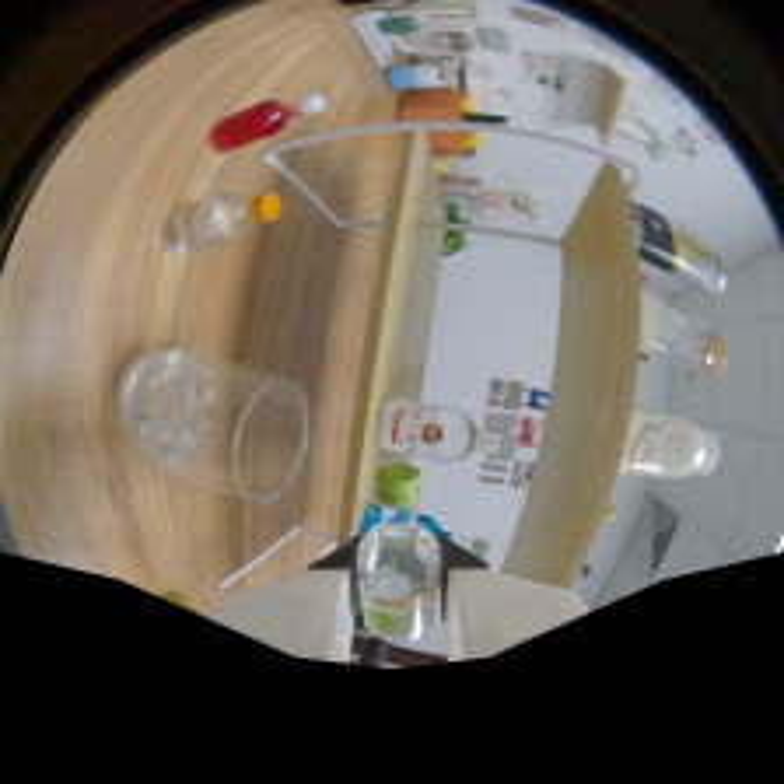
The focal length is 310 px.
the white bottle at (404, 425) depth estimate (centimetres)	20
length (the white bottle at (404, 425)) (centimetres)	6
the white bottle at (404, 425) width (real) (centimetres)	3
